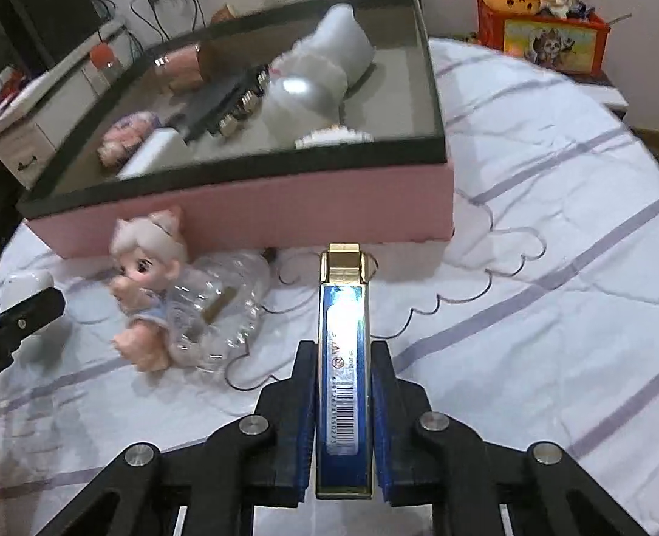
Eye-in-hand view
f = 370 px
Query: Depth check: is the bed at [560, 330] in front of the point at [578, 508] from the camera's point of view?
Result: No.
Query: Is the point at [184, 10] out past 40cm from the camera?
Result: Yes.
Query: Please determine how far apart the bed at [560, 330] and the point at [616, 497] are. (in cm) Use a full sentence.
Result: distance from the bed at [560, 330] to the point at [616, 497] is roughly 7.6cm
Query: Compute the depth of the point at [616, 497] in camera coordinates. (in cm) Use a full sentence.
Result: The z-distance from the camera to the point at [616, 497] is 8.8cm.
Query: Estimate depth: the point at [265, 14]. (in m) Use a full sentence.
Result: The estimated depth of the point at [265, 14] from the camera is 0.287m.
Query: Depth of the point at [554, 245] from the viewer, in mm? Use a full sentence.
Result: The camera sees the point at [554, 245] at a depth of 155mm.
